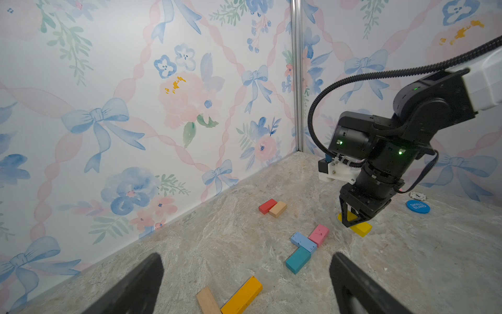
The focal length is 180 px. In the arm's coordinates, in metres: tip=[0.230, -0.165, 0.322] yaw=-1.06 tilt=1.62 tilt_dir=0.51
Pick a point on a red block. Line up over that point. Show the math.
Red block: at (319, 234)
Going straight down, the gripper lands: below the picture
Gap right in the picture ≈ 0.144 m
Gap up in the picture ≈ 0.281 m
Picture right, in the arm's axes = (cos(yaw), sin(yaw)) = (cos(-1.06), sin(-1.06)) = (0.489, -0.872)
Picture up, in the arm's axes = (-sin(yaw), cos(yaw)) = (0.872, 0.489)
Move = gap right × picture right + gap up × picture up = 0.144 × (0.489, -0.872) + 0.281 × (0.872, 0.489) = (0.315, 0.012) m
Target = tip + move = (0.230, -0.165) + (0.315, 0.012) = (0.545, -0.153) m
Distance to move = √(0.315² + 0.012²) = 0.315 m
Lined up to begin with (within 0.02 m)? 0.315 ≥ 0.02, so no
